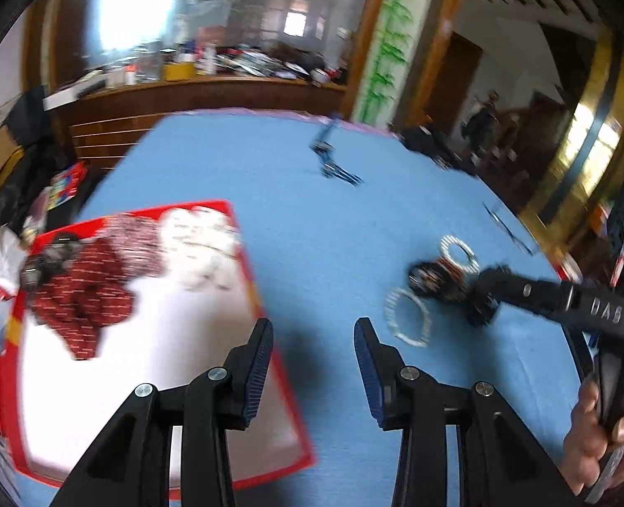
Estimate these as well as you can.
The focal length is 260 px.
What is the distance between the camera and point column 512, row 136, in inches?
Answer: 86.2 in or so.
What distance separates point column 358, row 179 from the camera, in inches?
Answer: Depth: 16.3 in.
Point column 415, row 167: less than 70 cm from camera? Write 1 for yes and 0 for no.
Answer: 1
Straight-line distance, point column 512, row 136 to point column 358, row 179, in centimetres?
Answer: About 329.2 cm, straight-line.
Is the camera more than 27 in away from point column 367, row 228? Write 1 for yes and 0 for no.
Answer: 0
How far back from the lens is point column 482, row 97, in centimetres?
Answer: The camera is 331.5 cm from point column 482, row 97.
